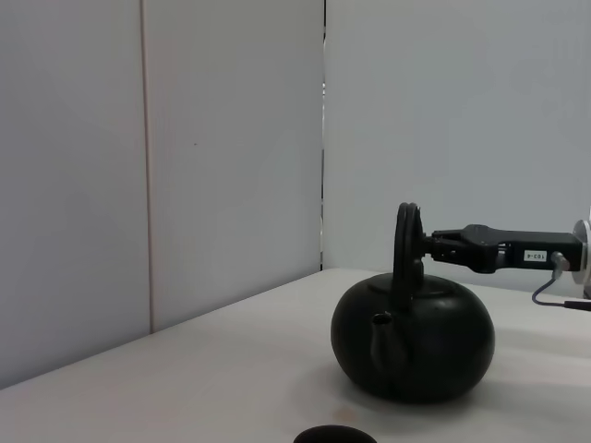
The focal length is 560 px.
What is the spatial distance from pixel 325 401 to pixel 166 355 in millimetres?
184

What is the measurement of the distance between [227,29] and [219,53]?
3.5 centimetres

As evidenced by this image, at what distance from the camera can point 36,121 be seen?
0.49 metres

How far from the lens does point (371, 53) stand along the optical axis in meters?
0.88

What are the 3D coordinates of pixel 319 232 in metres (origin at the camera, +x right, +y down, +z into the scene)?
(0.052, 0.014, 0.951)

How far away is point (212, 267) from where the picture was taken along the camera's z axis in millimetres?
712

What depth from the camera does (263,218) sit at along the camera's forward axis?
80.1 centimetres

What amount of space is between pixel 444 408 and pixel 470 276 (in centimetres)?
44.8

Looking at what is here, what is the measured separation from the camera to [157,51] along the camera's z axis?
0.60 meters

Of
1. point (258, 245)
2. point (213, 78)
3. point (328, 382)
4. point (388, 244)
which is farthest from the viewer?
point (388, 244)

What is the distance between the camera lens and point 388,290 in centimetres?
44.6

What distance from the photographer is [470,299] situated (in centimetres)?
44.8

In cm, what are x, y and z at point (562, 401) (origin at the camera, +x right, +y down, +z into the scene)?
(22.0, 14.3, 45.7)

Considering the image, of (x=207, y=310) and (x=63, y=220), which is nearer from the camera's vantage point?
(x=63, y=220)

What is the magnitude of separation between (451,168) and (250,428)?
56.2 centimetres

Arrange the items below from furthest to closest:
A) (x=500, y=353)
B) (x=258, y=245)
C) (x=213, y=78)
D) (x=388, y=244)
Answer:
(x=388, y=244), (x=258, y=245), (x=213, y=78), (x=500, y=353)

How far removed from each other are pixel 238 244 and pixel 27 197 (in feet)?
1.03

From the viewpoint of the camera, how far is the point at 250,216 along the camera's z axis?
2.536 ft

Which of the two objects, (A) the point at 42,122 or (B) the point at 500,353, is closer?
(A) the point at 42,122

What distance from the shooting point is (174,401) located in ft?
1.51

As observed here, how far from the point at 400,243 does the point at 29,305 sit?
0.33 m

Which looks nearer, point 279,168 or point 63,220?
point 63,220

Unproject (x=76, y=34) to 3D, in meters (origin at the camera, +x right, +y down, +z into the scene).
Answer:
(-0.193, -0.172, 0.515)
